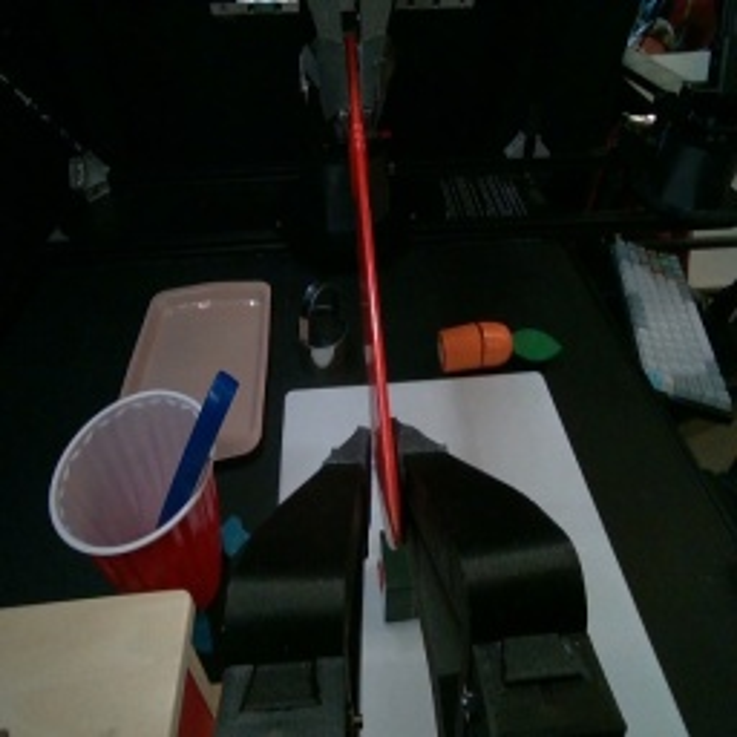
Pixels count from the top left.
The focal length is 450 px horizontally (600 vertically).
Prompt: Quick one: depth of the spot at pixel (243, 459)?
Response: approx. 44.0 cm

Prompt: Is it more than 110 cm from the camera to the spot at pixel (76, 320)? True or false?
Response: false

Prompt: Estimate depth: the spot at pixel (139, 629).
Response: approx. 22.4 cm

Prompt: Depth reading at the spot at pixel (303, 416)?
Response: approx. 47.1 cm

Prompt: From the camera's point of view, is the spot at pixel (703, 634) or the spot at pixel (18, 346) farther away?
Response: the spot at pixel (18, 346)

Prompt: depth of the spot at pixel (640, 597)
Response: approx. 35.6 cm

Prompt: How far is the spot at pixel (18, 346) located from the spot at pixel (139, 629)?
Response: approx. 46.9 cm

